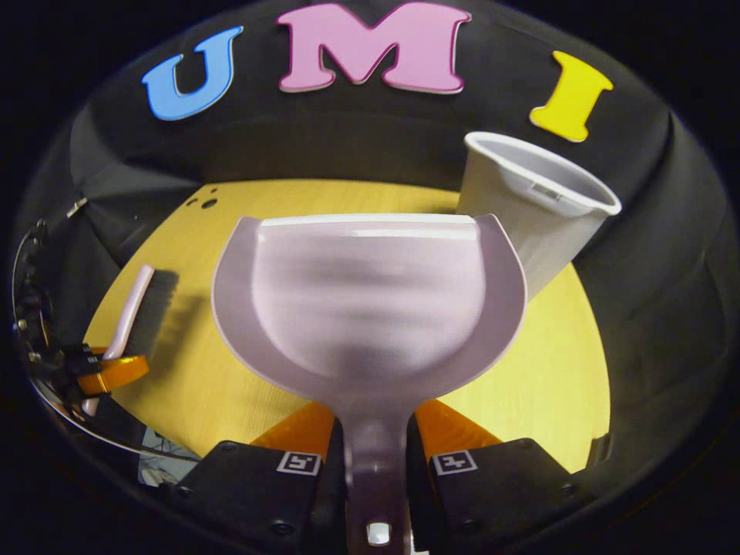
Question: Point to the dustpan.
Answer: (370,308)

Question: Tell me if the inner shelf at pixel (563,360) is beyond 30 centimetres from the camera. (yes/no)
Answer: Inner shelf not found

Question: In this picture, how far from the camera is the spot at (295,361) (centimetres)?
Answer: About 14.4 centimetres

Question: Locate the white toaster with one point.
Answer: Can't see any white toaster

